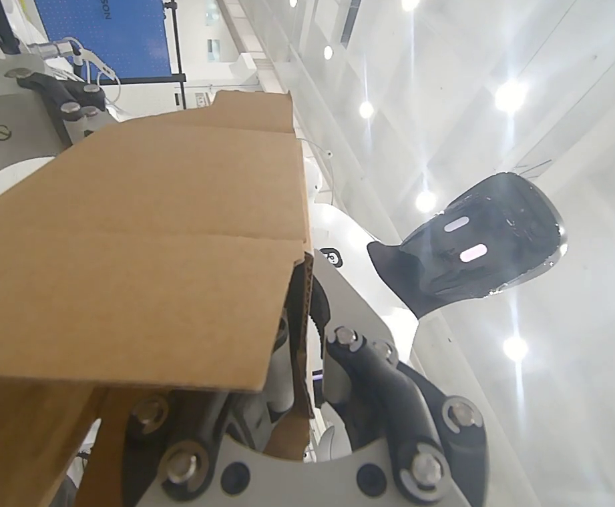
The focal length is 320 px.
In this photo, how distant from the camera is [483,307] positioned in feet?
13.680

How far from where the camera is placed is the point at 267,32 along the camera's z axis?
21.244 feet

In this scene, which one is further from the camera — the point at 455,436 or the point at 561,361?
the point at 561,361

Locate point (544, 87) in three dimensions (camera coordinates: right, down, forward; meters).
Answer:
(2.716, -1.909, 3.520)

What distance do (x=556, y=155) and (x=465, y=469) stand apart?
4.638m

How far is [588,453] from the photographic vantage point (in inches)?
124.34

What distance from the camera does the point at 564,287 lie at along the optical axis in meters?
3.416

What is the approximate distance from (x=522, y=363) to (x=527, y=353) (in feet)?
0.457

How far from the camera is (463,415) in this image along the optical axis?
7.2cm

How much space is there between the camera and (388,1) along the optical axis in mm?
4735

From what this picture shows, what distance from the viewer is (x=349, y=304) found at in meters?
0.103

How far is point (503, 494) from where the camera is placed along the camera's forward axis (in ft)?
13.229

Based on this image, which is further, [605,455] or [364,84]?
[364,84]

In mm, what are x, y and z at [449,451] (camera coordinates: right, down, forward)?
(30, 42, 66)

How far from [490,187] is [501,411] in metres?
4.787

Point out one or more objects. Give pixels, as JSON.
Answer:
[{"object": "carton", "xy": [131, 229]}]

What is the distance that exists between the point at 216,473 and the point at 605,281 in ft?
14.164

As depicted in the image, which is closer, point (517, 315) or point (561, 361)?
point (561, 361)
